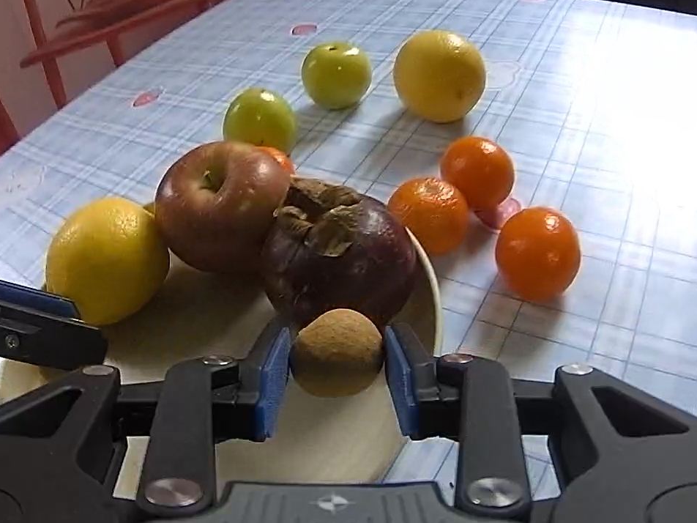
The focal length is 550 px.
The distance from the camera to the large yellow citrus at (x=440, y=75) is 31 centimeters.
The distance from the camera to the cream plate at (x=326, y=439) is 19 centimeters.
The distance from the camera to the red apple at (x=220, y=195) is 23 centimeters.
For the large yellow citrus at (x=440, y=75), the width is 5 centimeters.
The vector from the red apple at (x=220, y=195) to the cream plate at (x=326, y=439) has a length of 11 centimeters.
